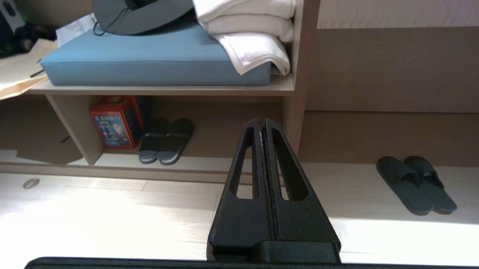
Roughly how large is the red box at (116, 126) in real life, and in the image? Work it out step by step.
Physical span: about 19.8 cm
Edge pixels: (109, 103), (124, 148)
Span in the image = sqrt((124 - 109)^2 + (148 - 103)^2) = 47 px
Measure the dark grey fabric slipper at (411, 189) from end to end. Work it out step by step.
Physical span: about 25.6 cm
Edge pixels: (384, 156), (429, 211)
Span in the image = sqrt((429 - 384)^2 + (211 - 156)^2) = 71 px
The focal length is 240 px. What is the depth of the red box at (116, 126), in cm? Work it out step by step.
Depth = focal length * physical span / span in the image = 240 * 19.8 / 47 = 101.1 cm
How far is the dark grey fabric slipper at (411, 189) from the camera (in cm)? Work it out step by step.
Depth = focal length * physical span / span in the image = 240 * 25.6 / 71 = 86.5 cm
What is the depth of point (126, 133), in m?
1.007
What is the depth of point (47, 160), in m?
1.034
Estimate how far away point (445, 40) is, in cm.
104.7
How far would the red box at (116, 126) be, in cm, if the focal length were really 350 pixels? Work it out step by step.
Depth = focal length * physical span / span in the image = 350 * 19.8 / 47 = 147.4 cm
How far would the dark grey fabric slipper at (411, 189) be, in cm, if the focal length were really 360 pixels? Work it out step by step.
Depth = focal length * physical span / span in the image = 360 * 25.6 / 71 = 129.8 cm
